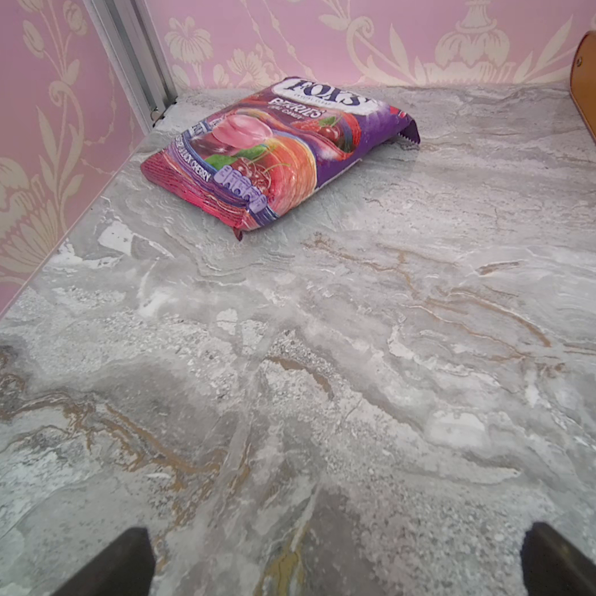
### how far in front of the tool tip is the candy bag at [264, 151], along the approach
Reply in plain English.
Ignoring sideways offset, the candy bag at [264, 151] is ahead of the fingertips along the tool axis by 0.190 meters.

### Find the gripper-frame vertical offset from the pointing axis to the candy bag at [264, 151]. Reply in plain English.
The TCP, moving up or down in the tool frame to center on the candy bag at [264, 151], needs to go 0.071 meters up.

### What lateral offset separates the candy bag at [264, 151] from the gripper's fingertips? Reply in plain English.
Measured left/right from the fingertips, the candy bag at [264, 151] sits 0.044 meters to the left.

